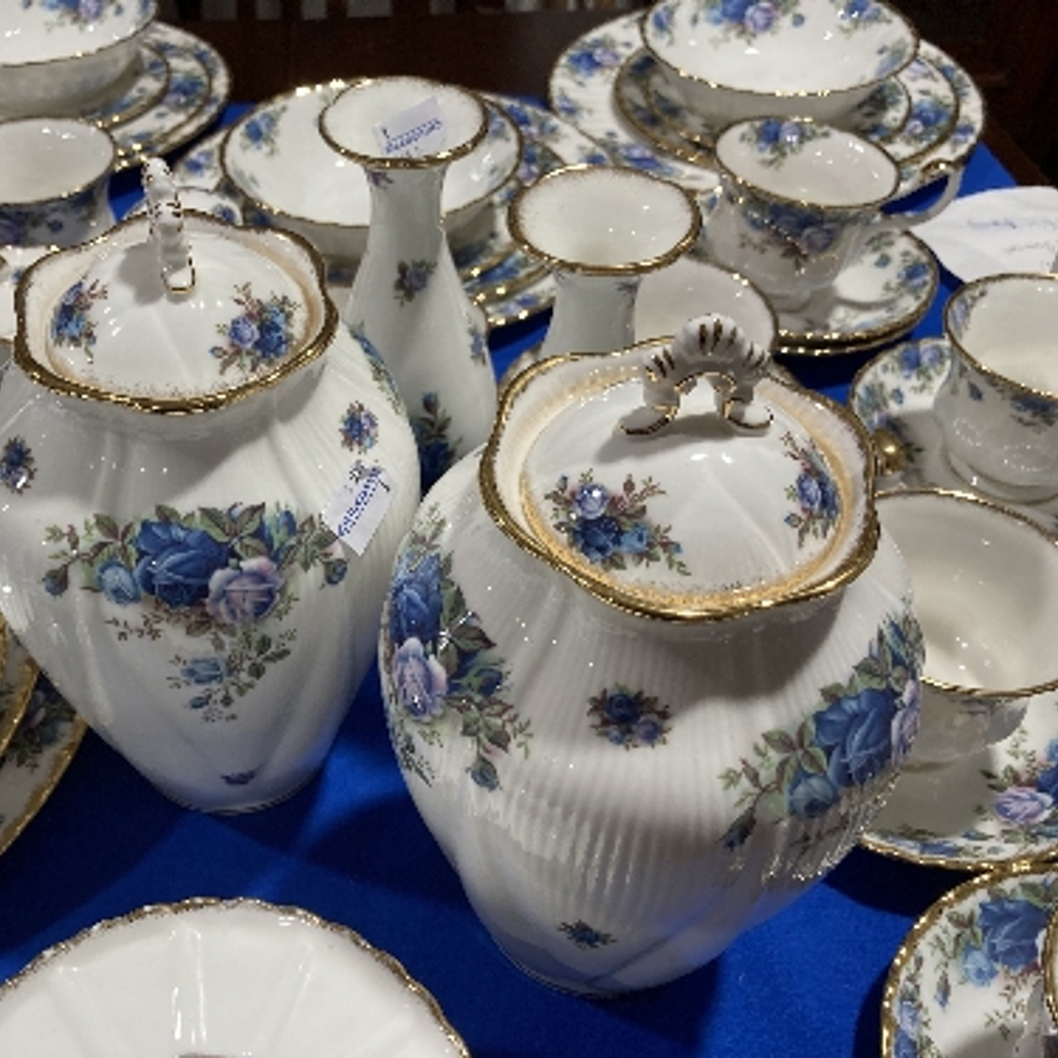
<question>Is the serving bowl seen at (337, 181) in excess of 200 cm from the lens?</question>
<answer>No</answer>
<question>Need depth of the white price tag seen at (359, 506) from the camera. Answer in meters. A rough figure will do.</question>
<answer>Depth: 0.62 m.</answer>
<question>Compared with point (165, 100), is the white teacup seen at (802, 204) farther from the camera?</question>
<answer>No</answer>
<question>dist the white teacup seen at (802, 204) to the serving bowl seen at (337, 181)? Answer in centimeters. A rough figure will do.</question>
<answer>Straight line: 25 cm.</answer>
